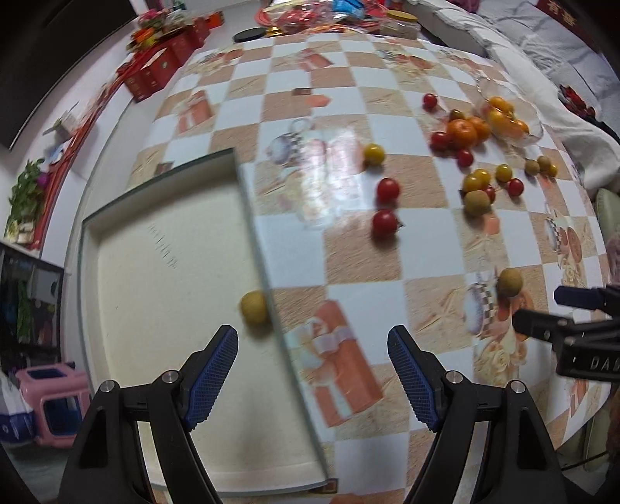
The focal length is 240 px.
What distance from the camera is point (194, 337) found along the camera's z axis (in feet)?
0.58

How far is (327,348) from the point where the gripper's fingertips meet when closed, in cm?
5.7

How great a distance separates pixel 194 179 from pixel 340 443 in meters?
0.28

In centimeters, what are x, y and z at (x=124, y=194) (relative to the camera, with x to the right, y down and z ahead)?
(-20.0, -7.4, 18.8)

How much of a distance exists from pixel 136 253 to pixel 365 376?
0.25m

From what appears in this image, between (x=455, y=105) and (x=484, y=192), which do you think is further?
(x=455, y=105)

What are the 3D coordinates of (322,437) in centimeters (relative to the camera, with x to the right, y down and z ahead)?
(0.9, 14.1, 15.8)

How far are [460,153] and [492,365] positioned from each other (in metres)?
0.22

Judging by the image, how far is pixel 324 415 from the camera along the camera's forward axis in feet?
0.54

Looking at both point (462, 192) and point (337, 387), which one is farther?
point (462, 192)

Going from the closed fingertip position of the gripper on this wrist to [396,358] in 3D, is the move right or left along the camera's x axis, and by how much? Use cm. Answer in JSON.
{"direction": "right", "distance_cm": 3.8}

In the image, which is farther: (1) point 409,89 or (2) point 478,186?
(1) point 409,89

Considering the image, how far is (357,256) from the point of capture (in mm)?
196

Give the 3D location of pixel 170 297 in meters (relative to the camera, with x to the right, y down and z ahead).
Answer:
(-0.128, 0.030, 0.187)

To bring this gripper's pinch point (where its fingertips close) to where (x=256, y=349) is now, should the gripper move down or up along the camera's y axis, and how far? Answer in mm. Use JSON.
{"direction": "down", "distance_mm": 32}

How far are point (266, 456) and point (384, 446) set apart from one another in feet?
0.33

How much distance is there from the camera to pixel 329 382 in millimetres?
170

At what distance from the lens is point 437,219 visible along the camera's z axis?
20.0 cm

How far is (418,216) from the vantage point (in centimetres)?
20.2

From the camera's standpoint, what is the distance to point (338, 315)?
7.25 inches

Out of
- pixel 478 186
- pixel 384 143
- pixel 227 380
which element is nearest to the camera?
pixel 227 380

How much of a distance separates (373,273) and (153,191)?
234 millimetres

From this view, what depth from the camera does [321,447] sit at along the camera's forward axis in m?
0.15

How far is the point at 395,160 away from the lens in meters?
0.22

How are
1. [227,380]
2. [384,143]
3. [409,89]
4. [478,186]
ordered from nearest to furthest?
[227,380], [478,186], [384,143], [409,89]

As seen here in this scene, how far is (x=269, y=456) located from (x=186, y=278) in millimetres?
171

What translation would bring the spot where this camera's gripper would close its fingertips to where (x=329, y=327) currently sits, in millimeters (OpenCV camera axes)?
(14, 14, 52)
